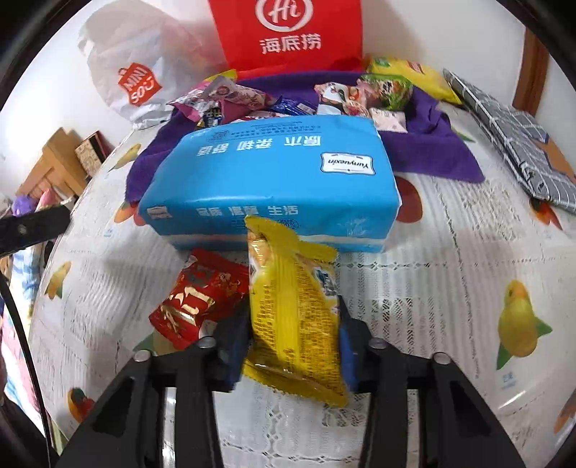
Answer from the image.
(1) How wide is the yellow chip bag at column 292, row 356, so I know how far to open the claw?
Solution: 0.037 meters
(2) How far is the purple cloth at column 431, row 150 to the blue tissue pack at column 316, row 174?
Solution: 0.132 meters
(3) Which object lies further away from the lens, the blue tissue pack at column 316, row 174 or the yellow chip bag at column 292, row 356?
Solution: The blue tissue pack
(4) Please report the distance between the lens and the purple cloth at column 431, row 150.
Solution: 0.156 meters
